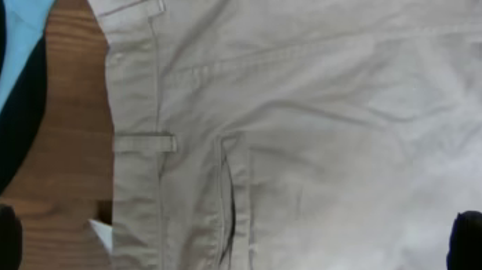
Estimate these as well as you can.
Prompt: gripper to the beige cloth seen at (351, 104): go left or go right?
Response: right

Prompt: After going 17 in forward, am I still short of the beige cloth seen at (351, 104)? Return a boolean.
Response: false

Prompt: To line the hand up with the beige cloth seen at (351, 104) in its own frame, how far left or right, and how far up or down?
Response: 3.6 in right, 4.5 in down

